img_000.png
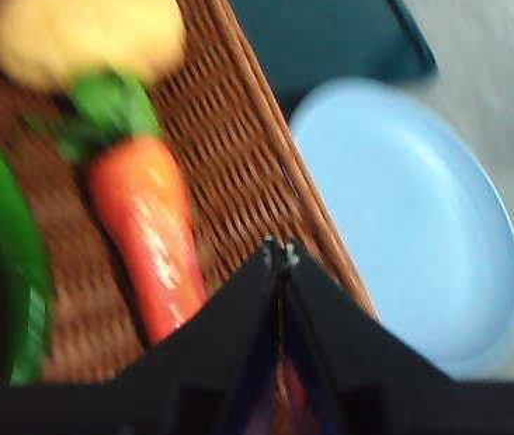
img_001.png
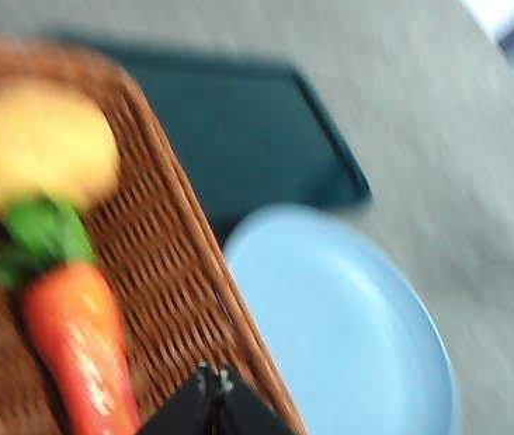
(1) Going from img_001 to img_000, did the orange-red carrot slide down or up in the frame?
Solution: Up.
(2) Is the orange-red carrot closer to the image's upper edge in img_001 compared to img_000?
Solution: No.
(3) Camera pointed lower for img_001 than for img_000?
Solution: No.
